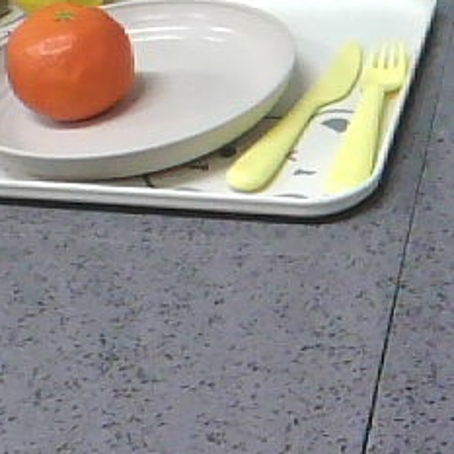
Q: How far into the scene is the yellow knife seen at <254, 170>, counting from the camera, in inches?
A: About 19.1in.
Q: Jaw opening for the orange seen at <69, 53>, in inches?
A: Maybe 2.7in.
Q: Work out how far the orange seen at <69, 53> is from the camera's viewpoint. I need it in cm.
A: Around 52.3cm.
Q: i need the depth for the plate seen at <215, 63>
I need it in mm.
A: I'd say 598mm.
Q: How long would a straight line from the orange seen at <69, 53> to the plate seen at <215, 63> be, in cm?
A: I'd say 10.8cm.
